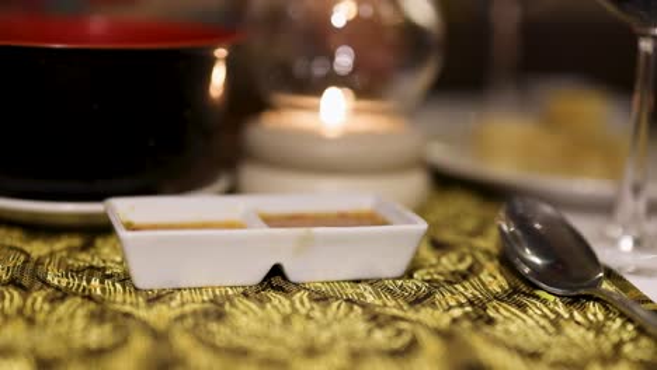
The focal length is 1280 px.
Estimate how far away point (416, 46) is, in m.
0.724
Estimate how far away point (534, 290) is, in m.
0.566
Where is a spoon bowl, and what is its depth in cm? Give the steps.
Pixel: (548, 248)
Edges: (504, 206), (594, 288)
Size in the image = √((594 − 504)² + (288 − 206)²) = 122 px
Physical size ≈ 5.4 cm
Distance = focal length × physical size ÷ size in the image = 1280 × 5.4 ÷ 122 = 56.7 cm
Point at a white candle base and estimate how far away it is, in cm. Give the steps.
Pixel: (336, 182)
Edges: (237, 177), (430, 185)
Size in the image = √((430 − 237)² + (185 − 177)²) = 193 px
Physical size ≈ 10.3 cm
Distance = focal length × physical size ÷ size in the image = 1280 × 10.3 ÷ 193 = 68.3 cm
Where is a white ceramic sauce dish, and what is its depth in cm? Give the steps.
Pixel: (260, 240)
Edges: (120, 237), (420, 240)
Size in the image = √((420 − 120)² + (240 − 237)²) = 300 px
Physical size ≈ 13.1 cm
Distance = focal length × physical size ÷ size in the image = 1280 × 13.1 ÷ 300 = 55.9 cm
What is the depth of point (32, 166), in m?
0.593
